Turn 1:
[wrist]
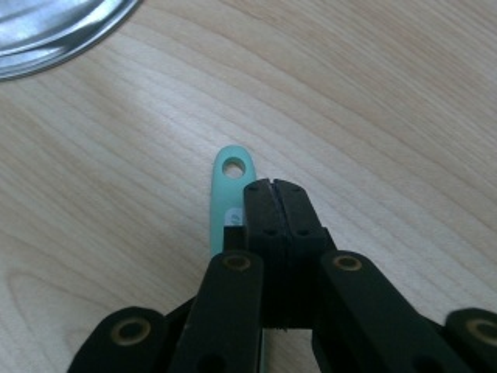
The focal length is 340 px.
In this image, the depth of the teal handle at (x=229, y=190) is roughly 0.108 metres.
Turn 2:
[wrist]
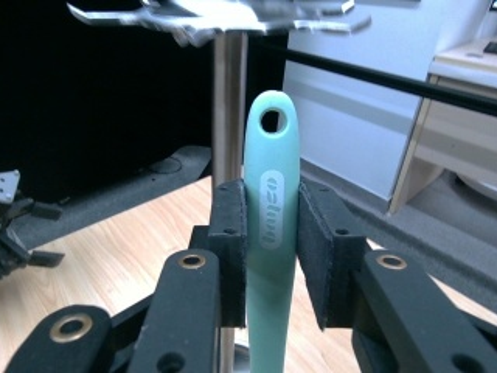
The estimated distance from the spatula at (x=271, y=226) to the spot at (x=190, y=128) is 1.760 metres.
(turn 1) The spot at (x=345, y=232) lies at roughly 0.119 metres from the camera.
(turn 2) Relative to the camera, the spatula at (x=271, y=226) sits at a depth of 0.101 metres.
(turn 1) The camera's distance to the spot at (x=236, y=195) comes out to 0.102 metres.
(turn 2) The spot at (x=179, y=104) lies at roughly 1.686 metres from the camera.
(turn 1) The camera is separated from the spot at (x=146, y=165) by 0.122 metres.
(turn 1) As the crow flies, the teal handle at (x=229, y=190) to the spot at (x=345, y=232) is 0.044 metres.
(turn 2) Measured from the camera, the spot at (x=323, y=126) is 1.712 metres away.
